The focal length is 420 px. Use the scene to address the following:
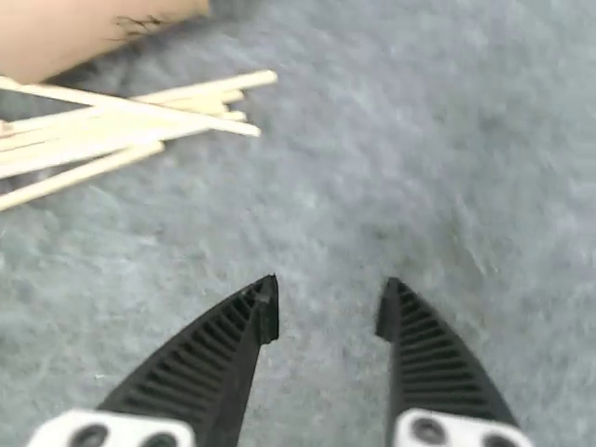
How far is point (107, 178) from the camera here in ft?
0.68

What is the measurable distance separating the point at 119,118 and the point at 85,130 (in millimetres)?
17

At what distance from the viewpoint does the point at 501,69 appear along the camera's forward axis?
0.23 m

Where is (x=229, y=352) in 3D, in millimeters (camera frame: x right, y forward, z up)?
(-15, 98, -31)

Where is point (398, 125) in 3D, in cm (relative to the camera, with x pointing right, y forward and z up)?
(5.6, 22.5, 5.0)

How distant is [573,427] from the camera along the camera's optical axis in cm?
22.5

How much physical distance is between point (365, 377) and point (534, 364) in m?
0.09

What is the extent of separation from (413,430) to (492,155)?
7.61 inches

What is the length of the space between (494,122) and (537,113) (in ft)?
0.09

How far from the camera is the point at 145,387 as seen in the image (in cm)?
8.5

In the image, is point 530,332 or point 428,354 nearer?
point 428,354

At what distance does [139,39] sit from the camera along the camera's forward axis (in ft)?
0.70

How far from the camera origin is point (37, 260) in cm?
20.0

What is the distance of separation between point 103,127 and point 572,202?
24.9 centimetres

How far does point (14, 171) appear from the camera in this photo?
19.9 cm

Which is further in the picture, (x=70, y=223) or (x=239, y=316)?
(x=70, y=223)

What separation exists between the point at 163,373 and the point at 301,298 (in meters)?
0.13

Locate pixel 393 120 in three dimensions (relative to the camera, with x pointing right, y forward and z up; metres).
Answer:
(0.053, 0.225, 0.053)

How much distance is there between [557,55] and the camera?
9.35 inches

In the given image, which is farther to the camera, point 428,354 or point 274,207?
point 274,207

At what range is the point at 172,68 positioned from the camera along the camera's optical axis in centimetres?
21.4
